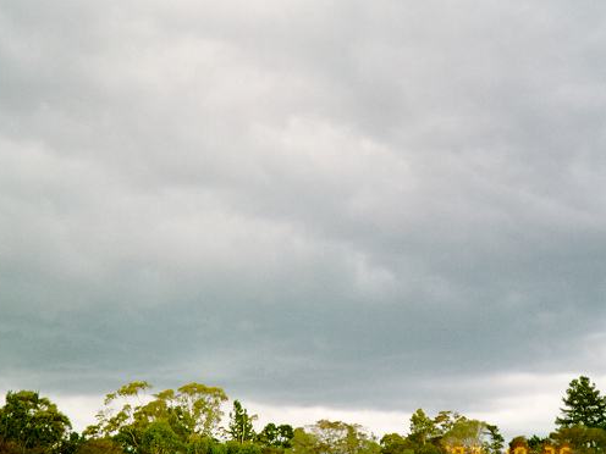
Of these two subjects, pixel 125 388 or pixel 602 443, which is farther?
pixel 125 388

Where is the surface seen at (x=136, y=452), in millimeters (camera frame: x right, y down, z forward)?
(-8238, 11149, 30118)

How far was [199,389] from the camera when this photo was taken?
35037mm

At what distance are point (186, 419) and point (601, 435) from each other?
20597mm

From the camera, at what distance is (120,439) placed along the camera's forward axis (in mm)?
31123

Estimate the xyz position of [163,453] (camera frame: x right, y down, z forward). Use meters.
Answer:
(-6.79, 11.00, 29.66)

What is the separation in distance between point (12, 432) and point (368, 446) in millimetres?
19974

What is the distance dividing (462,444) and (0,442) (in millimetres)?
26095

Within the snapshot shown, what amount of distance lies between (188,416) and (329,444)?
8.63m

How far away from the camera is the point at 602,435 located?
28788mm

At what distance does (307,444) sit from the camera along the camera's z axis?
37065 millimetres

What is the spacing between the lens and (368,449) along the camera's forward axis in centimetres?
3710

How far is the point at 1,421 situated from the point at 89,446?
15.8 ft

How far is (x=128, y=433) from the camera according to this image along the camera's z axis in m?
31.5

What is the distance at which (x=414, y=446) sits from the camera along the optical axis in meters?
37.8

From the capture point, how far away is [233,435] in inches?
1803

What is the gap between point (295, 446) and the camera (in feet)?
124

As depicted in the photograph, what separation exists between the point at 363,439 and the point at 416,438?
649cm

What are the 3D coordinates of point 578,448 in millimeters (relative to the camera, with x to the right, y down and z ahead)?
(10623, 8623, 24888)
